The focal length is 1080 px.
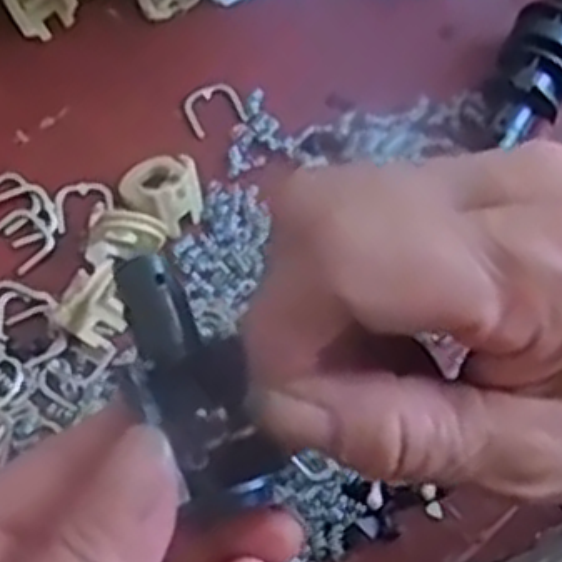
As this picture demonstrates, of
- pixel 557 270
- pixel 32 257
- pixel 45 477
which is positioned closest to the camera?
pixel 557 270

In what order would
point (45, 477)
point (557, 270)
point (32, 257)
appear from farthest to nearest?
1. point (32, 257)
2. point (45, 477)
3. point (557, 270)

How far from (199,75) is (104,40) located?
0.116ft

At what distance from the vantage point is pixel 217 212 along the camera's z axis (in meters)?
0.35

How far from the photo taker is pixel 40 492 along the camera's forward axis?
21.2 centimetres

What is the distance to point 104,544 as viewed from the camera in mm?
190

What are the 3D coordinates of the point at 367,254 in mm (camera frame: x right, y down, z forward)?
(14, -4, 179)

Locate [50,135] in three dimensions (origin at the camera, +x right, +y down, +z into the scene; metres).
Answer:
(-0.076, -0.048, 0.355)

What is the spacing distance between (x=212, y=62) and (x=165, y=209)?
6.3 cm

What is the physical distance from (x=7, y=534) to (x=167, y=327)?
0.05 m

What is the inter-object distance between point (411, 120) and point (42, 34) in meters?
0.13

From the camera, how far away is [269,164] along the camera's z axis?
1.169ft

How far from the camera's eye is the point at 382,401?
19.4 centimetres

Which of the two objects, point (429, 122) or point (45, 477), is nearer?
point (45, 477)

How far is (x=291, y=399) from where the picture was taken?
19.4 centimetres

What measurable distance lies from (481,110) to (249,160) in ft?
0.26

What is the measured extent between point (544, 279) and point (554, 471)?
0.130ft

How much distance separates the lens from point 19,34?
0.37m

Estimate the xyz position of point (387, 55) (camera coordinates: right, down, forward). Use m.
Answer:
(0.036, -0.076, 0.379)

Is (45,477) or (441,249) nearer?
(441,249)

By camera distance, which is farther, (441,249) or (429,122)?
(429,122)

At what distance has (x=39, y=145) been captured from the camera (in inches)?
13.89

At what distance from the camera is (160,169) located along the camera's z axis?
347mm
